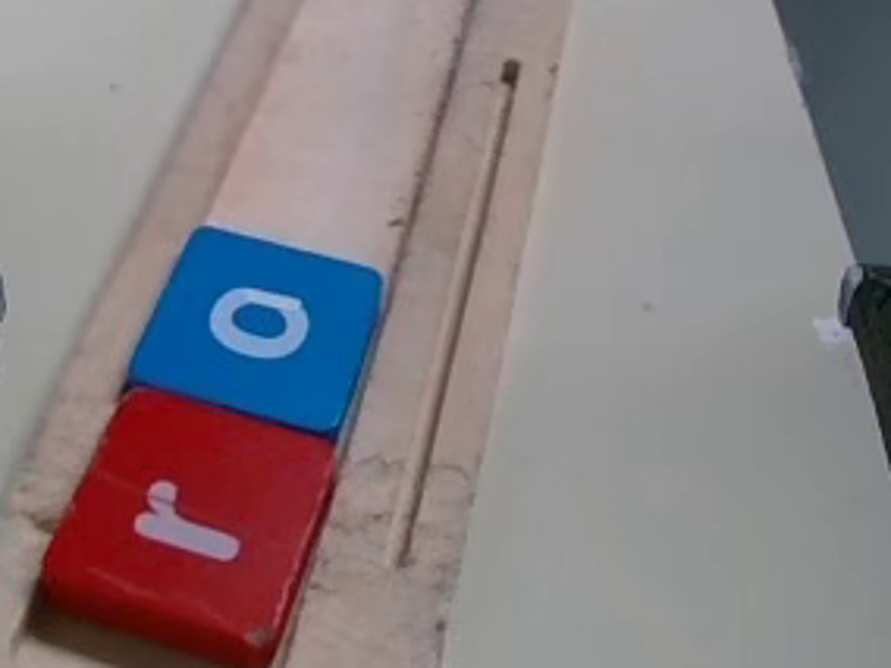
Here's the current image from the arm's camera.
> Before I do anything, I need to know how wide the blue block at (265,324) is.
about 3.1cm
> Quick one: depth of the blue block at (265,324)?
about 17.9cm
